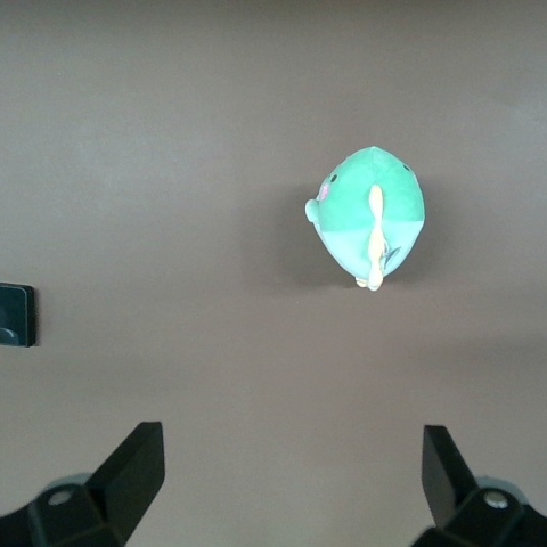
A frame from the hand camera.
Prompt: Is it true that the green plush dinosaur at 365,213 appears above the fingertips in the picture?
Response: Yes.

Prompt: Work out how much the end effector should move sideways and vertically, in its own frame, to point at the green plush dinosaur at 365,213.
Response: Right 4.8 centimetres, up 8.7 centimetres.

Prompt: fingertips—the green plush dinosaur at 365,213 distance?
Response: 26.2 centimetres.

